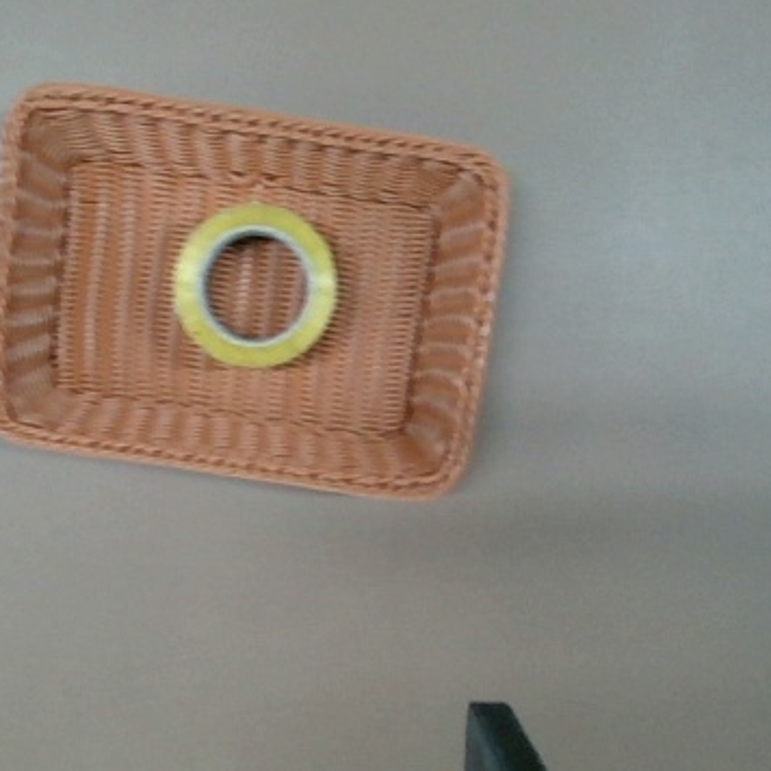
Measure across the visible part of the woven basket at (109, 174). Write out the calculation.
Actual size: about 24.7 cm
Opposite edges: (210, 472), (264, 114)
Size in pixels = sqrt((264 - 210)^2 + (472 - 114)^2) = 362 px
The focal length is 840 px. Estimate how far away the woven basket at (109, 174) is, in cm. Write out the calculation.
Distance = focal length * actual size / size in pixels = 840 * 24.7 / 362 = 57.3 cm
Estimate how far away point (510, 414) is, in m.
0.652
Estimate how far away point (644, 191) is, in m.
0.630
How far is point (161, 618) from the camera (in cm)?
67.0
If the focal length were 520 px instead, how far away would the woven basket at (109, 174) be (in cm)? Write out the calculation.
Distance = focal length * actual size / size in pixels = 520 * 24.7 / 362 = 35.5 cm
